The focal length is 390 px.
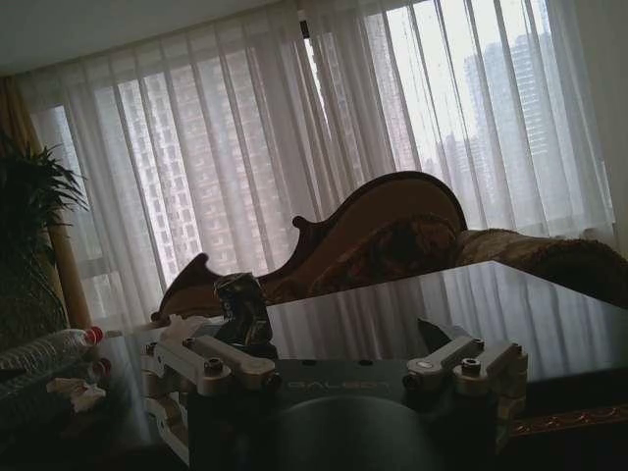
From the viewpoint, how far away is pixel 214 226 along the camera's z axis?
8.485 feet

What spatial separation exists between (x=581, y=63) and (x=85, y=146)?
3.26 m

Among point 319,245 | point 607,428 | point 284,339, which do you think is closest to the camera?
point 607,428

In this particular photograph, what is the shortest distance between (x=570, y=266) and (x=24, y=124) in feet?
10.17

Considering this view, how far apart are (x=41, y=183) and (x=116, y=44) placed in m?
1.01

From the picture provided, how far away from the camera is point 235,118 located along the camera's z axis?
2.54 meters

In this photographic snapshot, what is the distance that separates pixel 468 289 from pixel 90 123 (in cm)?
283.4

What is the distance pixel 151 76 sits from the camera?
8.407ft

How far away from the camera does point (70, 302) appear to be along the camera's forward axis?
2.58 meters

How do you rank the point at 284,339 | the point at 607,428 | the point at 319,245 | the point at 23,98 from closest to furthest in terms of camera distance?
the point at 607,428
the point at 284,339
the point at 319,245
the point at 23,98

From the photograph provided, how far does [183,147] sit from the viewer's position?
257.2 centimetres

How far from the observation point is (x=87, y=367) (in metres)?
0.59

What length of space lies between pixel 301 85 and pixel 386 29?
647mm

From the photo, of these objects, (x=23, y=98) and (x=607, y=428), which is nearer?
(x=607, y=428)

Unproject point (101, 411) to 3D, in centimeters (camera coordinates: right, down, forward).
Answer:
(-21.6, 18.1, 39.6)

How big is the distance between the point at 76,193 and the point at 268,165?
1169 mm

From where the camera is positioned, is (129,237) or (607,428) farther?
(129,237)

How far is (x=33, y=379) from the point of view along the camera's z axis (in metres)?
0.56

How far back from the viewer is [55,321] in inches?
80.75

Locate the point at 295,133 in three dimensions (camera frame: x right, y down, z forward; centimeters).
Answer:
(-8.6, -68.2, 252.2)

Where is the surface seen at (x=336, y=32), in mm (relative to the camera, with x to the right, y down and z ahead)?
(177, -1335, 2486)

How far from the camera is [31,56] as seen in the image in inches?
89.39
